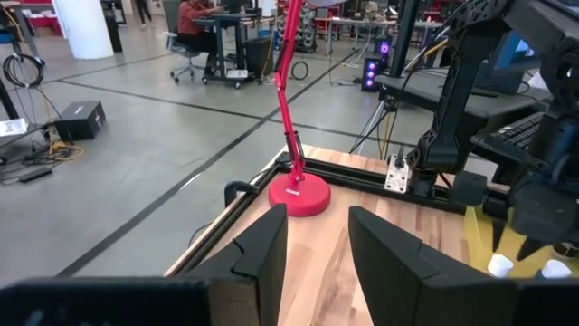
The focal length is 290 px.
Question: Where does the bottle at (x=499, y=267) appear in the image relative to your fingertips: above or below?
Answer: below

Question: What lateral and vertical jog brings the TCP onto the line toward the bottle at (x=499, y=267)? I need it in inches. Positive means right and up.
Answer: +11.4, -8.9

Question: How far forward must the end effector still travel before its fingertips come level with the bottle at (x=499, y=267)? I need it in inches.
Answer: 9.8

